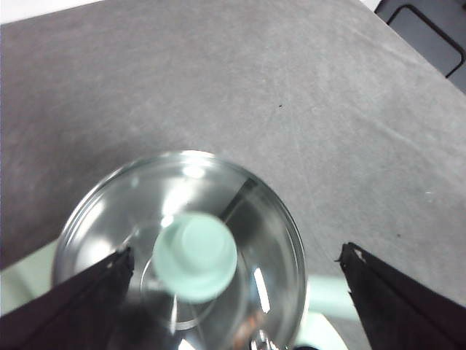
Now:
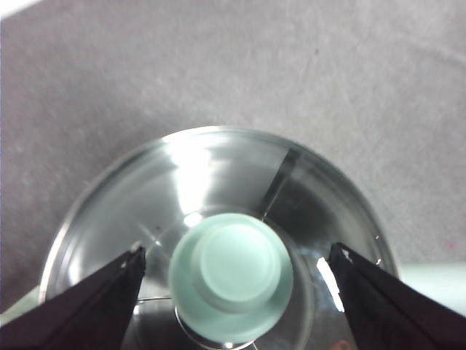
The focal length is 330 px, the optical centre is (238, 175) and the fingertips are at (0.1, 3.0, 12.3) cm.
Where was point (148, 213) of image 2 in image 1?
[137, 207]
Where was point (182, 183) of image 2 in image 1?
[165, 191]
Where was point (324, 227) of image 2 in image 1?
[263, 238]
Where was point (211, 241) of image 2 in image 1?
[190, 225]
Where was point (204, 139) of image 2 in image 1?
[188, 160]
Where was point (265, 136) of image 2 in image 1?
[233, 166]
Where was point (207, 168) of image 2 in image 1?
[186, 181]
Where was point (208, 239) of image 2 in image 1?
[188, 225]
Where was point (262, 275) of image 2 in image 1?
[219, 249]
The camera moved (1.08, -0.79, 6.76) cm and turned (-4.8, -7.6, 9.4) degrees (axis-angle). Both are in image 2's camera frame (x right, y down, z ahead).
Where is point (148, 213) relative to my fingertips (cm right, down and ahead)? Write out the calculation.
In image 1: (137, 207)
Lens distortion: small
Without the rotation = (137, 207) rotated by (4.8, 7.6, -9.4) degrees = (188, 191)
Disparity in x = 188 - 148 = 40 px
Pixels from centre = 188 - 238 = -50 px
Depth = (focal length · move right - pixels from centre · move ahead) / disparity = (330 · 1.08 - (-50) · 6.76) / 40 = (356.4 - (-338)) / 40 = 694.4 / 40 = 17.4 cm
Right of the camera = (x - centre x) · depth / focal length = (148 - 238) · 17.4 / 330 = -4.7 cm
Down from the camera = (y - centre y) · depth / focal length = (213 - 175) · 17.4 / 330 = 2.0 cm
From the fingertips = (right, down, depth) - fingertips = (-4.7, 2.0, 17.4) - (0.1, 3.0, 12.3) = (-4.8, -1.0, 5.1) cm
Between the fingers? no
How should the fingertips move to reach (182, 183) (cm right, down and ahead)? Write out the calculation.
In image 1: (165, 191)
Lens distortion: small
Without the rotation = (165, 191) rotated by (4.8, 7.6, -9.4) degrees = (211, 171)
Disparity in x = 211 - 182 = 29 px
Pixels from centre = 211 - 238 = -27 px
Depth = (focal length · move right - pixels from centre · move ahead) / disparity = (330 · 1.08 - (-27) · 6.76) / 29 = (356.4 - (-182.52)) / 29 = 538.92 / 29 = 18.6 cm
Right of the camera = (x - centre x) · depth / focal length = (182 - 238) · 18.6 / 330 = -3.2 cm
Down from the camera = (y - centre y) · depth / focal length = (183 - 175) · 18.6 / 330 = 0.5 cm
From the fingertips = (right, down, depth) - fingertips = (-3.2, 0.5, 18.6) - (0.1, 3.0, 12.3) = (-3.3, -2.5, 6.3) cm
Between the fingers? no
